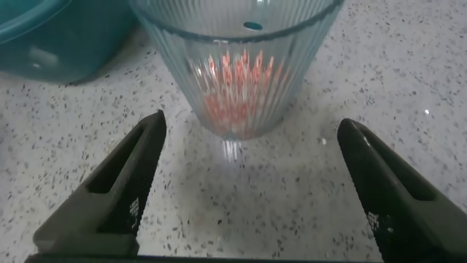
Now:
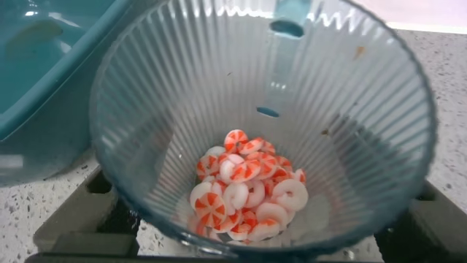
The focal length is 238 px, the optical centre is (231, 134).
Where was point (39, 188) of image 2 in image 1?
[71, 91]
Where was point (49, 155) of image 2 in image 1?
[82, 52]
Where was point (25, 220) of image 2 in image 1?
[63, 114]
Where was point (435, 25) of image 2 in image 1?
out of view
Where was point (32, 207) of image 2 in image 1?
[68, 105]
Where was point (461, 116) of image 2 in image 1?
[438, 39]
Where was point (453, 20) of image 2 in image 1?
out of view
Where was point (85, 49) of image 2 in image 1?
out of view
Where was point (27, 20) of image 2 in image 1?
out of view
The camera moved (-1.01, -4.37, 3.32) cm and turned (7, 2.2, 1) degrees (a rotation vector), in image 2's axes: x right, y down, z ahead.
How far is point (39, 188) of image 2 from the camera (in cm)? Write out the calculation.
In image 1: (71, 91)
Lens distortion: small
Without the rotation = (71, 91) rotated by (-7, -2.2, -1) degrees = (59, 123)
Parallax in y = 123 − 188 = -65 px
Pixels from centre = 123 − 134 = -11 px
Depth = (focal length × move down − pixels from centre × move ahead) ÷ parallax = (238 × (-4.37) − (-11) × 3.32) ÷ (-65) = (-1040.06 − (-36.52)) ÷ (-65) = -1003.54 ÷ (-65) = 15.4 cm
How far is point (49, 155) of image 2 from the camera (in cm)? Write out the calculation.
In image 1: (82, 52)
Lens distortion: small
Without the rotation = (82, 52) rotated by (-7, -2.2, -1) degrees = (73, 84)
Parallax in y = 84 − 155 = -71 px
Pixels from centre = 84 − 134 = -50 px
Depth = (focal length × move down − pixels from centre × move ahead) ÷ parallax = (238 × (-4.37) − (-50) × 3.32) ÷ (-71) = (-1040.06 − (-166)) ÷ (-71) = -874.06 ÷ (-71) = 12.3 cm
